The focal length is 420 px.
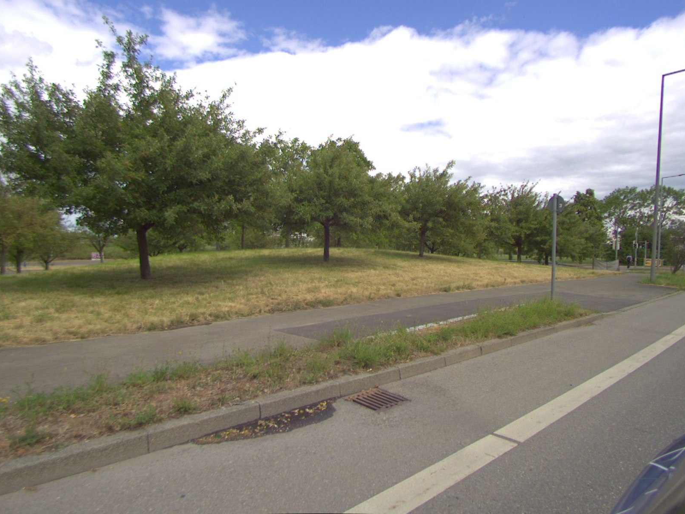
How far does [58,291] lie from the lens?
9.61m

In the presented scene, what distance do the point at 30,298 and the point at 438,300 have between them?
9797 mm

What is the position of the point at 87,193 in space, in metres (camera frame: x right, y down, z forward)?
(-5.41, -1.29, 8.76)

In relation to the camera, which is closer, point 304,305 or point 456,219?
point 304,305

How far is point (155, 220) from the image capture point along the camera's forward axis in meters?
10.3

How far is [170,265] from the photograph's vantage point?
16.2 meters

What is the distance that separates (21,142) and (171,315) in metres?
5.19

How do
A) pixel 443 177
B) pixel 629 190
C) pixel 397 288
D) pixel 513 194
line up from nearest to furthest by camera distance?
pixel 397 288, pixel 443 177, pixel 513 194, pixel 629 190

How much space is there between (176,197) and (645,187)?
82.8 m

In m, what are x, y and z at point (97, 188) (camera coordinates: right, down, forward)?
(-5.33, -1.43, 8.98)

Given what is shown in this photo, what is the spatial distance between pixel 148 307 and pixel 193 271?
6.33 m

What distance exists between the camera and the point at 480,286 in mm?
16302

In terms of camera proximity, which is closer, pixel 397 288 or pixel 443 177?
pixel 397 288

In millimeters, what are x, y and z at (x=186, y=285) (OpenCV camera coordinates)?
(-4394, 788, 11811)

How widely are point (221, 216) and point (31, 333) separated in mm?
6669

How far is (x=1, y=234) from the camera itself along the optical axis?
18.8 metres

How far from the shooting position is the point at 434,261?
2202 centimetres

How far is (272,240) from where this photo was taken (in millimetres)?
49115

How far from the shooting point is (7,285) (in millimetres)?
10696

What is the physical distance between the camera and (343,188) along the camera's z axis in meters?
16.5

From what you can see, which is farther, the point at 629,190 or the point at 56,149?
the point at 629,190

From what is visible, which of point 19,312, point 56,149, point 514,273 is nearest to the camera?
point 19,312

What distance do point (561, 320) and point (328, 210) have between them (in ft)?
29.2
